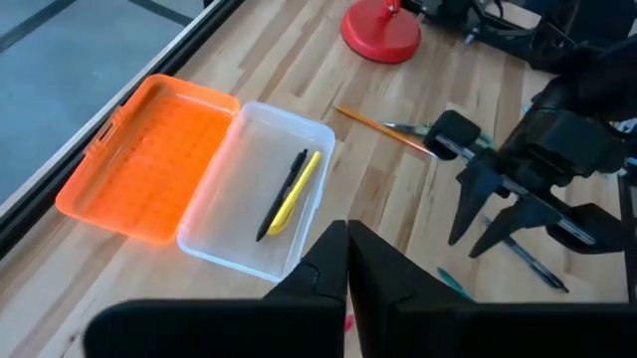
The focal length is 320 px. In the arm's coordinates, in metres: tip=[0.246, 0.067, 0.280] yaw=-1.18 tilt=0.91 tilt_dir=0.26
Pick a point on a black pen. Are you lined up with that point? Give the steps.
Black pen: at (283, 192)
Where the gripper would land if lowered straight down: (288, 336)
Gap right in the image ~ -0.016 m
Gap up in the image ~ 0.170 m
Image right, in the arm's axes = (cos(yaw), sin(yaw)) = (cos(-1.18), sin(-1.18)) = (0.381, -0.925)
Image up, in the arm's axes = (-sin(yaw), cos(yaw)) = (0.925, 0.381)
Move = gap right * image right + gap up * image up = -0.016 * (0.381, -0.925) + 0.170 * (0.925, 0.381) = (0.151, 0.080) m
New position = tip + move = (0.246, 0.067) + (0.151, 0.080) = (0.397, 0.147) m
Distance to move = sqrt(0.151**2 + 0.080**2) = 0.171 m
Lined up (within 0.02 m)? 0.171 >= 0.02, so no
